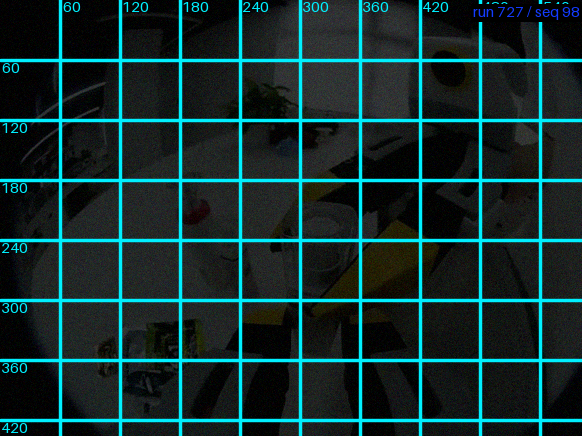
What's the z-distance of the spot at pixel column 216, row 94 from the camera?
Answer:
1.970 meters
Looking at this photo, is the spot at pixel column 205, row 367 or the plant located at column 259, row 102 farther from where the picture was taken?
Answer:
the plant located at column 259, row 102
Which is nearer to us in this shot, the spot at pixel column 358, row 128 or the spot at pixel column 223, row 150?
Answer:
the spot at pixel column 223, row 150
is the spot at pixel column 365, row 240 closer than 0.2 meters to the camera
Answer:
no
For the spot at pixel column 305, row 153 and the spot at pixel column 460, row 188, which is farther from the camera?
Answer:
the spot at pixel column 305, row 153
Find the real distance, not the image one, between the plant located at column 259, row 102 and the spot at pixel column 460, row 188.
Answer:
1.000 meters
